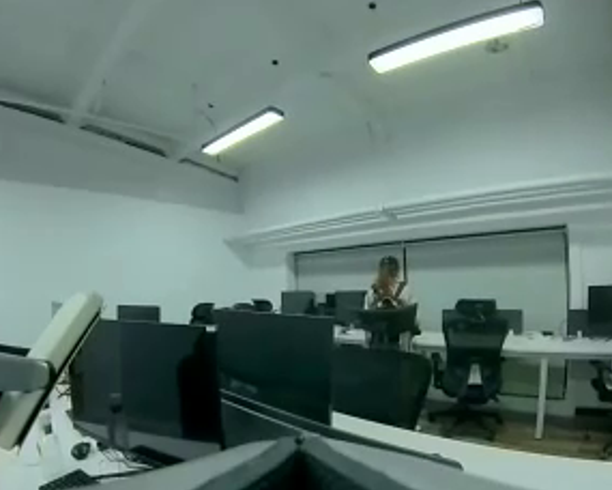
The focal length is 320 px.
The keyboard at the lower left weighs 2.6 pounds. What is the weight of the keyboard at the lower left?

The keyboard weighs 2.6 pounds.

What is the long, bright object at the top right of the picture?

It is a ceiling light.

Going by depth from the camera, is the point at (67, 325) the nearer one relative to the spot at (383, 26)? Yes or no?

Yes

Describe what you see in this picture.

An office with white walls, desks, dark monitors and black chairs under two lit ceiling lights, with a person near the window at the back.

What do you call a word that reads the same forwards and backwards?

It is called a palindrome.

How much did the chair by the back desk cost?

Can't tell from the photo.

